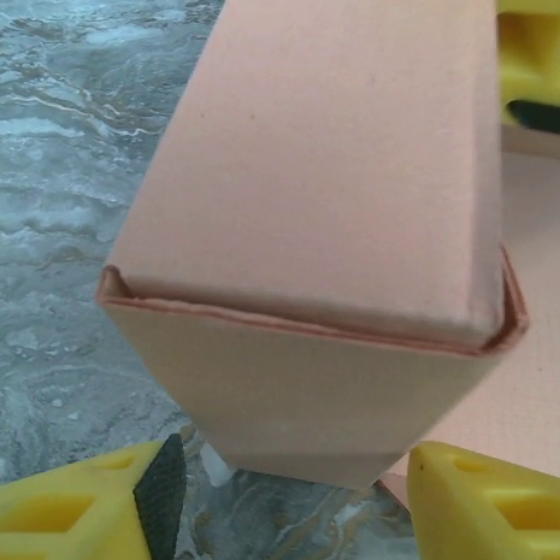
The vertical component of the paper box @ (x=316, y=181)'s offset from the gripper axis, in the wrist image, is 6.1 centimeters up.
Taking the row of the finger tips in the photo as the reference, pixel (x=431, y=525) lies below it.
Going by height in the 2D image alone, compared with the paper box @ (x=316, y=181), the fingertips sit lower.
